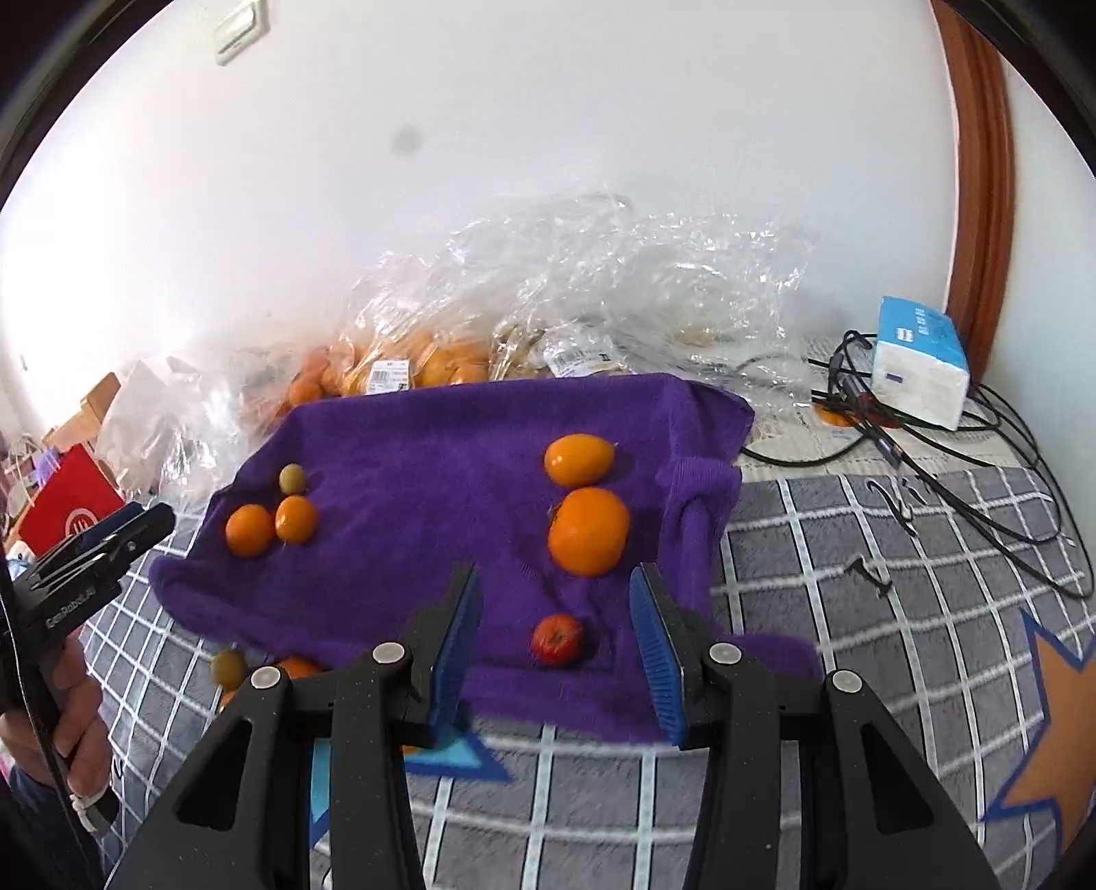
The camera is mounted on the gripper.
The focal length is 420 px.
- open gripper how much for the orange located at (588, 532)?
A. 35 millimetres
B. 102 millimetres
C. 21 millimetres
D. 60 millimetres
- A.
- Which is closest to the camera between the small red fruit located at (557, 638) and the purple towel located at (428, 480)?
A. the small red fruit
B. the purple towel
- A.
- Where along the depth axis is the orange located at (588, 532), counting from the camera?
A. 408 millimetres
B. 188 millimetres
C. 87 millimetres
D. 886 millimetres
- B.
